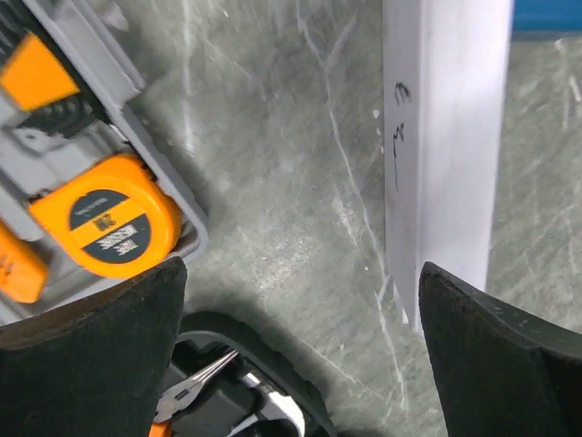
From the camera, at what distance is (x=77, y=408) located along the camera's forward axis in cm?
8.6

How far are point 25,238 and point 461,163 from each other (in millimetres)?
215

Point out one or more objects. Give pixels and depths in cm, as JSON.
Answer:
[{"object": "grey tool tray", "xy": [115, 82], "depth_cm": 17.4}, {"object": "orange tape measure", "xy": [107, 223], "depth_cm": 20.2}]

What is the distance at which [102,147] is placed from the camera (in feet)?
0.65

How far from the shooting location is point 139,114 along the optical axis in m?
0.21

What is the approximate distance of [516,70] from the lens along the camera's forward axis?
20.4cm

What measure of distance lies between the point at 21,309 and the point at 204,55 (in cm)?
17.3

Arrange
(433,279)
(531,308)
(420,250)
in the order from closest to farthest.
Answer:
(433,279)
(420,250)
(531,308)

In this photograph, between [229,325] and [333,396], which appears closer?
[229,325]

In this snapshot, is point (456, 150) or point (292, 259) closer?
point (456, 150)

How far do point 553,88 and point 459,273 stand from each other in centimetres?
13.4

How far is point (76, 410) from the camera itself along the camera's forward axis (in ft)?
0.28

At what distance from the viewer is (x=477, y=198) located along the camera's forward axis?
142 millimetres

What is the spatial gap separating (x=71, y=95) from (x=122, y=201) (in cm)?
5.4

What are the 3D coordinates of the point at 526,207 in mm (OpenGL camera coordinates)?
(148, 7, -234)

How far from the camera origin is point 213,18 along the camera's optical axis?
0.633ft

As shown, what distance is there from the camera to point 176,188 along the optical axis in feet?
0.66

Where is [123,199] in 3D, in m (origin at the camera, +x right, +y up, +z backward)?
(-0.081, 0.009, -0.197)
